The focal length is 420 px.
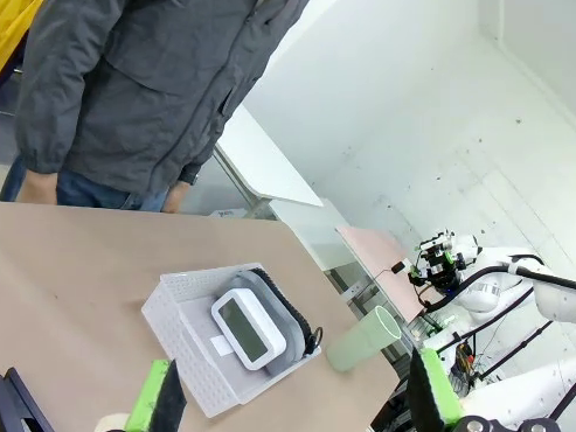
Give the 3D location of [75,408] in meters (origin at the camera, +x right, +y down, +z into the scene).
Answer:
(-0.244, 0.217, 0.405)

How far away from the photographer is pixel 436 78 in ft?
13.14

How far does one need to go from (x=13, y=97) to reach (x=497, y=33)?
4.17 meters

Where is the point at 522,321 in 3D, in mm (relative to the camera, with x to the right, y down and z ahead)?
(2189, 936, 3416)

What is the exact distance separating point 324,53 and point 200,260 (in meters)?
2.30

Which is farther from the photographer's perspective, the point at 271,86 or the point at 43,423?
the point at 271,86

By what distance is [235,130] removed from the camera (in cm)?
183.2

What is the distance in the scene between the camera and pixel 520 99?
3.56 metres

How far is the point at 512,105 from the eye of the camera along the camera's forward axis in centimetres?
360.3

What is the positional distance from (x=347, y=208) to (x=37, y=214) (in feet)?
13.26

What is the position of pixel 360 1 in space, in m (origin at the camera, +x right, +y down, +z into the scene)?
(0.472, -1.389, 2.472)

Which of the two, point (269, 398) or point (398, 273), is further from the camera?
point (398, 273)

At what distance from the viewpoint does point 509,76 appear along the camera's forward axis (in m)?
3.60

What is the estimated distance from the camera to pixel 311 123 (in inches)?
136.54

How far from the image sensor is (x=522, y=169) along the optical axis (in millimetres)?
3553

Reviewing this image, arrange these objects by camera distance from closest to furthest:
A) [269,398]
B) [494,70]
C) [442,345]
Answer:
[269,398] → [442,345] → [494,70]

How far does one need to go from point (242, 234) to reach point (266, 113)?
2.02 metres

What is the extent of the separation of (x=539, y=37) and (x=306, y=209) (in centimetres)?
251.2

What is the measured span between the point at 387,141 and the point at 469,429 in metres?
4.37

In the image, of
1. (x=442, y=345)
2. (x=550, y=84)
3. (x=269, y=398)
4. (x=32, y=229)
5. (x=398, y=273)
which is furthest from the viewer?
(x=550, y=84)

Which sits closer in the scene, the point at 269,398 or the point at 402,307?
the point at 269,398

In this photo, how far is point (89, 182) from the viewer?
758 millimetres

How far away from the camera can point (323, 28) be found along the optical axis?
2522 mm
